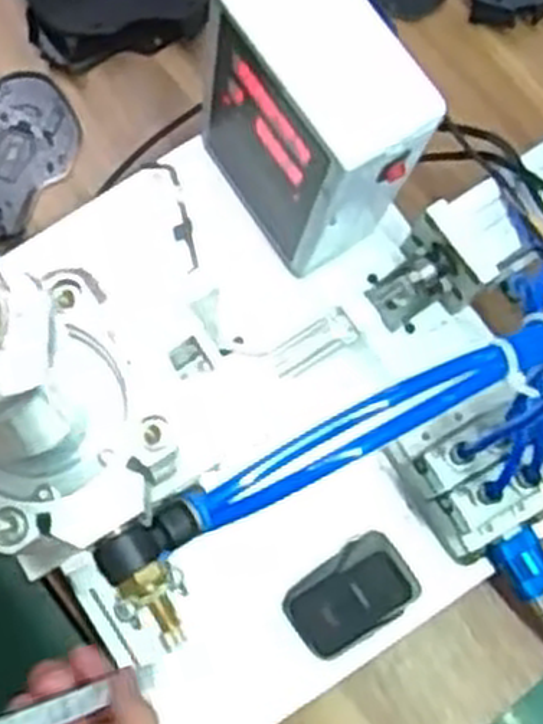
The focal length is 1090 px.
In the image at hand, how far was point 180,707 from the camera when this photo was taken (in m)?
0.599

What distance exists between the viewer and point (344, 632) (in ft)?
1.950

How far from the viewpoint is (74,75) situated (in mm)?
689

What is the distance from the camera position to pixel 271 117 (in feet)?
1.716

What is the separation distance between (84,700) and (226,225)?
314mm

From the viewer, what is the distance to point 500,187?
1.939 ft

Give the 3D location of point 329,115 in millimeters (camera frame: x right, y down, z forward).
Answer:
(25, -109, 481)

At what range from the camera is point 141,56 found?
692mm

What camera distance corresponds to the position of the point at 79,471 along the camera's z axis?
1.010 ft

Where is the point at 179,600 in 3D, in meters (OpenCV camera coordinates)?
(-0.051, 0.129, 0.600)

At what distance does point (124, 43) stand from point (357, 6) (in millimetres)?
241

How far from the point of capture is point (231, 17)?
487 millimetres

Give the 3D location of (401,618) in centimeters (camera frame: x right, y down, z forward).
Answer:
(6.7, 13.7, 61.2)

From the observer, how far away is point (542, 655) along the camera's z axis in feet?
2.094
